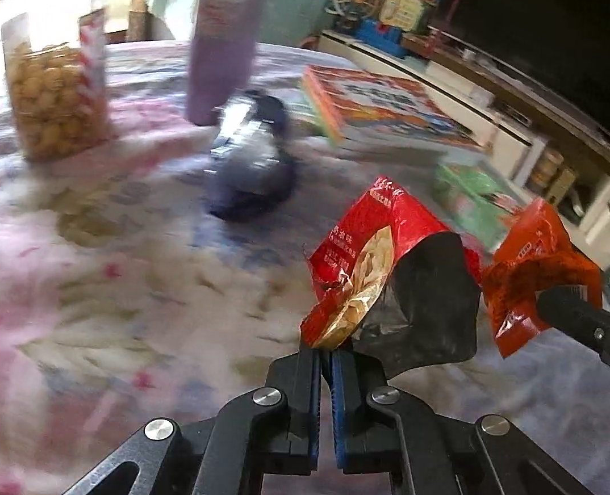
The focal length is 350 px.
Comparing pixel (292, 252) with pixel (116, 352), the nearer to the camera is pixel (116, 352).
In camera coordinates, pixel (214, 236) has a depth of 20.3 centimeters.
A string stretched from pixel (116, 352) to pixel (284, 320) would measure 8.4 centimeters.
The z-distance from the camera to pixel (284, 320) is 17.2 centimeters.
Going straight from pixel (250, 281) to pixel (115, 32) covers 239.4 centimeters.
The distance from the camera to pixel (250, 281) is 18.6 centimeters.
